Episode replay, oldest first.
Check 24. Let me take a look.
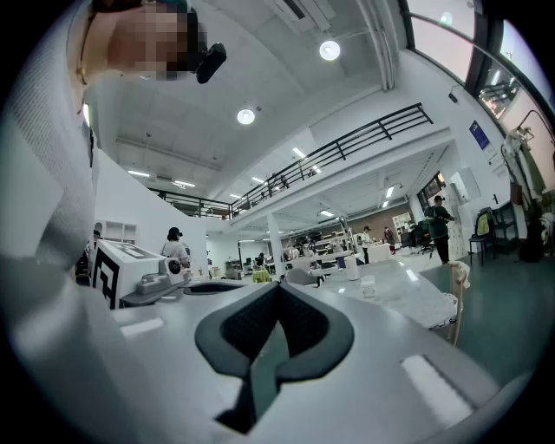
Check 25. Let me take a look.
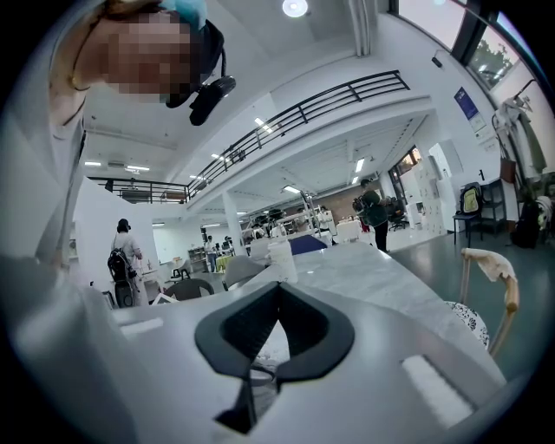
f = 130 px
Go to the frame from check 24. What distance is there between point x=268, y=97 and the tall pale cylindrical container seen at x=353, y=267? Approximately 5.07 m.
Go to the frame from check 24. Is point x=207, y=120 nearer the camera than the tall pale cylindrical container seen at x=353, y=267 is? No.
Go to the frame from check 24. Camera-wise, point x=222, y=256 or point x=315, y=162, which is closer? Point x=315, y=162.
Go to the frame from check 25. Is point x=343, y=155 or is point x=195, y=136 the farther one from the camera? Point x=195, y=136 is farther.
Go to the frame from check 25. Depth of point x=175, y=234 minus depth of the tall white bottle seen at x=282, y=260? The gap is 4.16 m.
